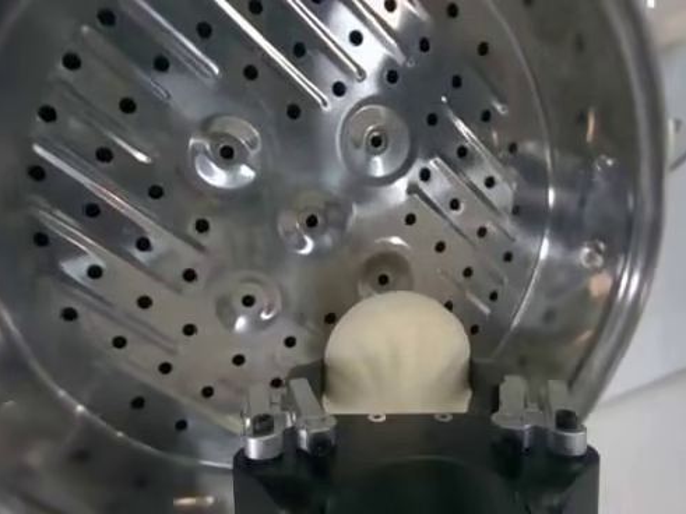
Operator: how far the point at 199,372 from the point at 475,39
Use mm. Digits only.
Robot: 220
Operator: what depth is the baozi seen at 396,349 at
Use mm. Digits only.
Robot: 219
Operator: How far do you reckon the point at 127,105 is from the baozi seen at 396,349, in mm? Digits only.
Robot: 161
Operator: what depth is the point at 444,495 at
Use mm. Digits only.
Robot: 121
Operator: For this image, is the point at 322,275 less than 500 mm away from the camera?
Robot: yes
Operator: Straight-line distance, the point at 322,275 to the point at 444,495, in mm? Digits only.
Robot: 139
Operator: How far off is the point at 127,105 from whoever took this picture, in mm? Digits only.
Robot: 204
